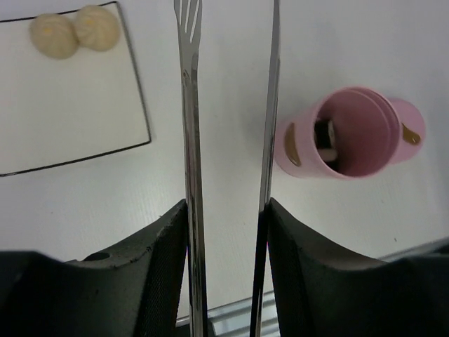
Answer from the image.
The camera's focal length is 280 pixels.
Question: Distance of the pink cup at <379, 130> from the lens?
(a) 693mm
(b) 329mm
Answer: (b) 329mm

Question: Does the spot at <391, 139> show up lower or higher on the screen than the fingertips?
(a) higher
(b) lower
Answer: (a) higher

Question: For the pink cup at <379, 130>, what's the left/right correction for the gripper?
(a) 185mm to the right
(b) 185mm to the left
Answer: (a) 185mm to the right

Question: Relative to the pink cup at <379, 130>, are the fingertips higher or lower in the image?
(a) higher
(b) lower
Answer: (b) lower

